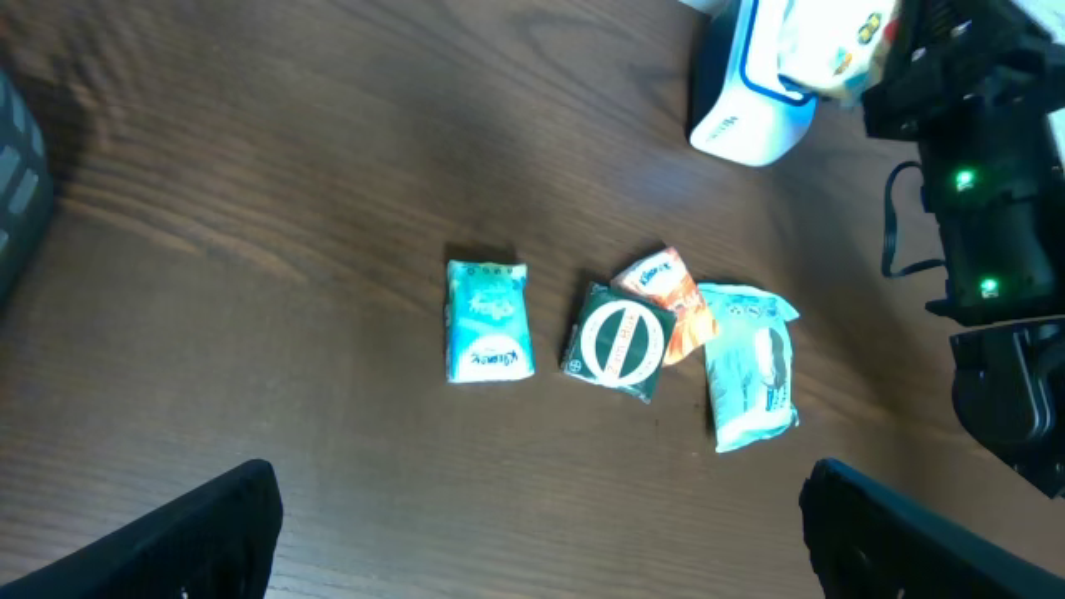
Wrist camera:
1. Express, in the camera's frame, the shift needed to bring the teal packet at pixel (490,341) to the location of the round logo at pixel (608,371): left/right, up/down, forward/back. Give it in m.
right 0.075 m / down 0.022 m / forward 0.027 m
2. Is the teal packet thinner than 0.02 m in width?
no
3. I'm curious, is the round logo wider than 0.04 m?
yes
